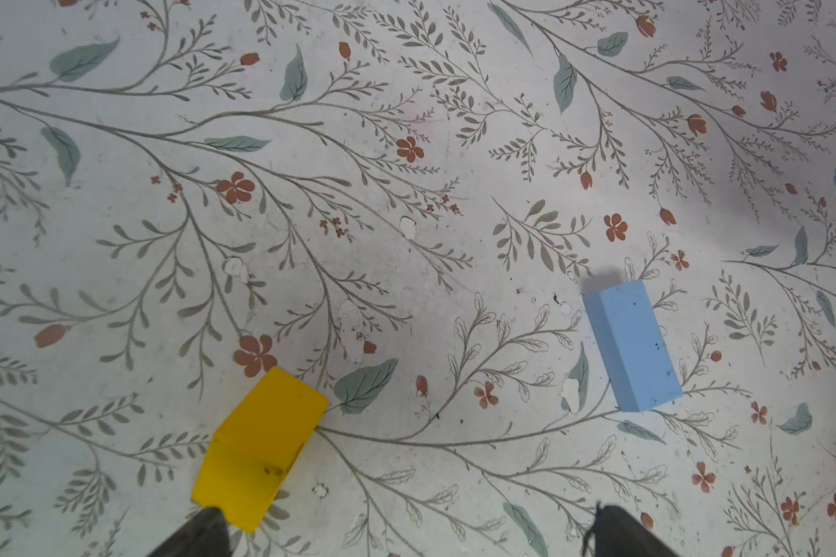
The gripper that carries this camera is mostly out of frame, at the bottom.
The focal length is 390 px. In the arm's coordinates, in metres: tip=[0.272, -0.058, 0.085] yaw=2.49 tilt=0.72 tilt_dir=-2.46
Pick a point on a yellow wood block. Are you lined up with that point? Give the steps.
Yellow wood block: at (261, 449)
Spot straight below the gripper: (374, 475)
Offset right in the picture ≈ -0.045 m
Offset up in the picture ≈ 0.015 m
Picture right, in the arm's axes = (cos(yaw), sin(yaw)) = (cos(2.49), sin(2.49)) = (-0.795, 0.606)
Picture up, in the arm's axes = (-sin(yaw), cos(yaw)) = (-0.606, -0.795)
Move = offset right * picture right + offset up * picture up = -0.045 * (-0.795, 0.606) + 0.015 * (-0.606, -0.795) = (0.027, -0.039) m
Target = tip + move = (0.272, -0.058) + (0.027, -0.039) = (0.299, -0.097) m
Distance to move = sqrt(0.027^2 + (-0.039)^2) = 0.047 m
Lined up (within 0.02 m)? 0.047 >= 0.02, so no
